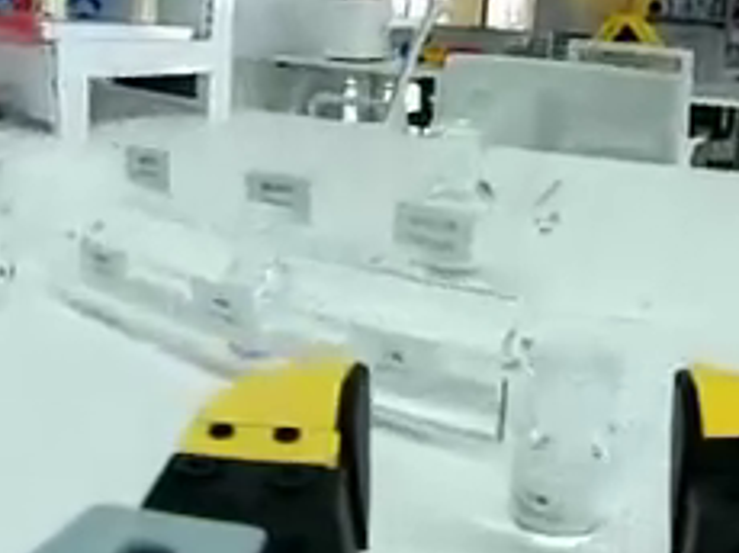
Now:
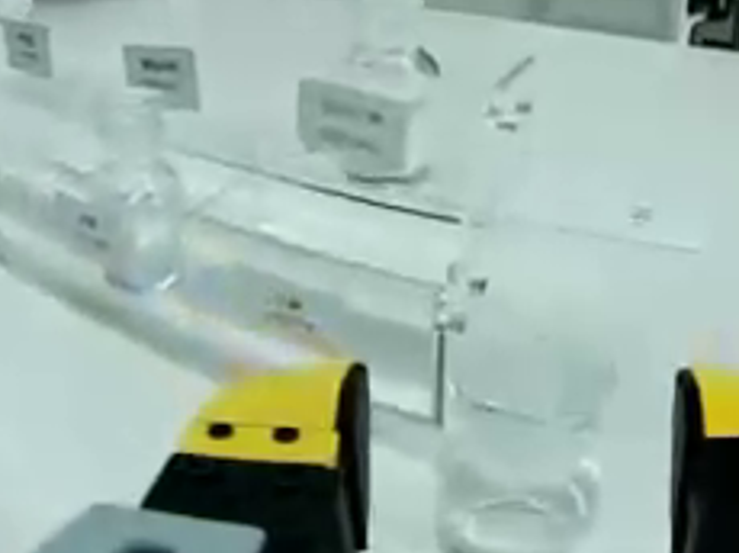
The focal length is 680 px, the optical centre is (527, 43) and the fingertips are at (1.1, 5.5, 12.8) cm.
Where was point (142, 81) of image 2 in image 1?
[261, 199]
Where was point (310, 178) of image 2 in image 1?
[389, 268]
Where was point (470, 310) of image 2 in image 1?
[522, 359]
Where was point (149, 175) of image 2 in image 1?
[266, 270]
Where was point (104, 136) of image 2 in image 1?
[224, 241]
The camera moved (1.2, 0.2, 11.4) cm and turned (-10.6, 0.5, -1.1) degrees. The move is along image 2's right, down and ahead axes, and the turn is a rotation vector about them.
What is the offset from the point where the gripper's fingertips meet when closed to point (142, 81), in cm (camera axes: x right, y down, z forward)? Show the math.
Match in image 1: (261, 199)
Lens distortion: too large to triangulate
Depth by eye ≈ 28.9 cm
Right of the camera ≈ -18.5 cm
Down from the camera ≈ 1.8 cm
Offset = (right, down, depth) - fingertips = (-18.5, 1.8, 28.9) - (1.1, 5.5, 12.8) = (-19.6, -3.7, 16.1) cm
Between the fingers? no
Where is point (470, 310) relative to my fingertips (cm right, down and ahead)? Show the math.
Match in image 1: (522, 359)
Lens distortion: too large to triangulate
Depth by eye ≈ 24.0 cm
Right of the camera ≈ -2.1 cm
Down from the camera ≈ 10.0 cm
Offset = (right, down, depth) - fingertips = (-2.1, 10.0, 24.0) - (1.1, 5.5, 12.8) = (-3.2, 4.5, 11.2) cm
Between the fingers? no
